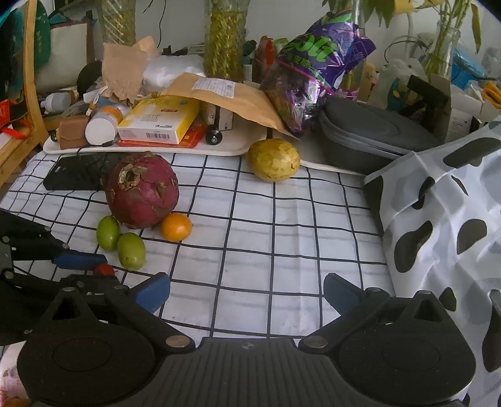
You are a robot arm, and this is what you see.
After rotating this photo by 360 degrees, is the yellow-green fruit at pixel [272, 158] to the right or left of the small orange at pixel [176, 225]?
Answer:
right
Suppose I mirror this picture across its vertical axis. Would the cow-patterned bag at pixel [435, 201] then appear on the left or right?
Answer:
left
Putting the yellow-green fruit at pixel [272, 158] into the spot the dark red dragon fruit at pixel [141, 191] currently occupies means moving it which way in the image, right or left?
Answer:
left
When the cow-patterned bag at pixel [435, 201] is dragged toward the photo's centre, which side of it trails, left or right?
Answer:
right
